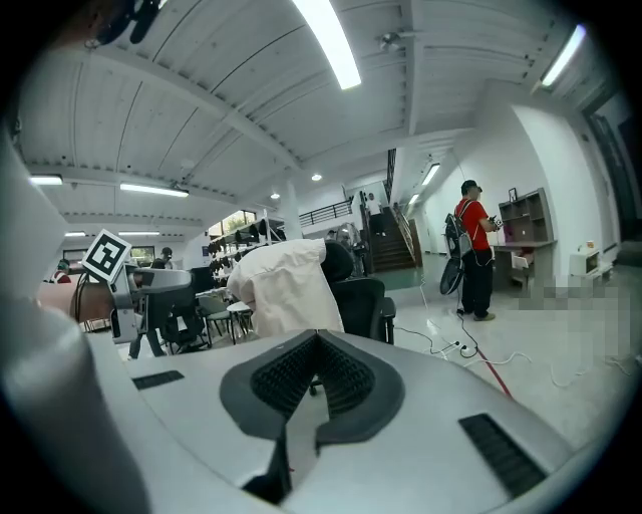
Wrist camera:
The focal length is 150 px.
Input: please estimate depth for the garment at pixel x=286, y=286
Answer in feet.
Output: Approx. 1.2 feet.
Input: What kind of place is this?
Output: A large, open indoor workspace
Input: dist the surface at x=332, y=252 to the garment at pixel x=286, y=286? Answer in feet.
Output: Approx. 0.6 feet.
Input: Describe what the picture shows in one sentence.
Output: A fisheye view past a grey and black gripper shows a white cloth or jacket draped over a black office chair, with a person in a red shirt and backpack standing to the right and stairs in the background.
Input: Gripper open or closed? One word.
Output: Open
Input: ok so the surface at x=332, y=252 and the surface at x=250, y=186, which one is further away from the camera in this shot
Output: The surface at x=250, y=186.
